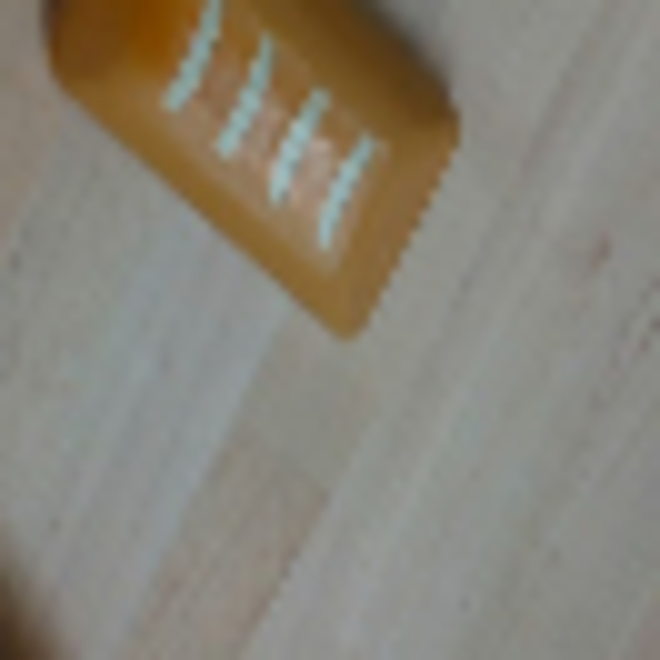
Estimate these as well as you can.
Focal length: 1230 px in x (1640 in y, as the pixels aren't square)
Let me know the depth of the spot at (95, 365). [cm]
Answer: It's about 33.1 centimeters away.
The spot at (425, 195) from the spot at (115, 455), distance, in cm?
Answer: Close to 10.5 centimeters.
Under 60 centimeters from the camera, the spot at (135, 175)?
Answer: yes
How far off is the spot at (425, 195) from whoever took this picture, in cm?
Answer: I'd estimate 29.9 centimeters.
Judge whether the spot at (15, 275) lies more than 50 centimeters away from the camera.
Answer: no
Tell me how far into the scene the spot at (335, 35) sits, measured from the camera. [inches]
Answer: The spot at (335, 35) sits about 11.3 inches away.
